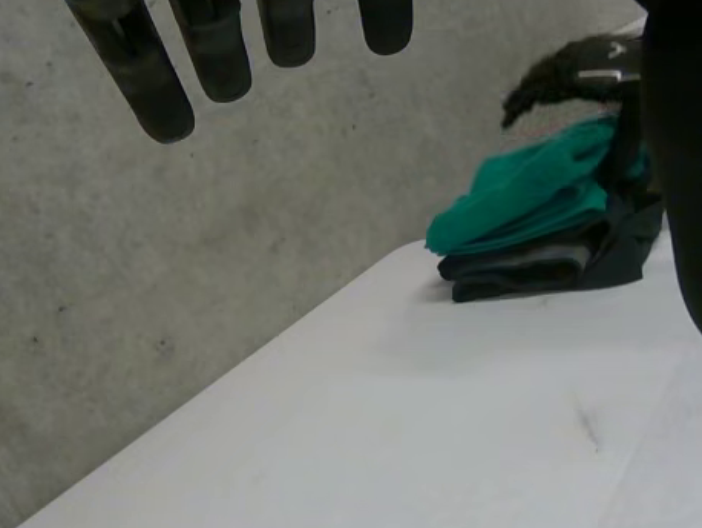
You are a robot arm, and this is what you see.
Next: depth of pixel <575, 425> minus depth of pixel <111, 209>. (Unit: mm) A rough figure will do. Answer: -314 millimeters
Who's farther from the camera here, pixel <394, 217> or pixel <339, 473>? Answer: Pixel <394, 217>
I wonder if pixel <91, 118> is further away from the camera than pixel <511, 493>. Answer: Yep
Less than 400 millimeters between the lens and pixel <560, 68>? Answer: Nope
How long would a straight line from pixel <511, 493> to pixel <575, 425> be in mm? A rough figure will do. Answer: 70 millimeters
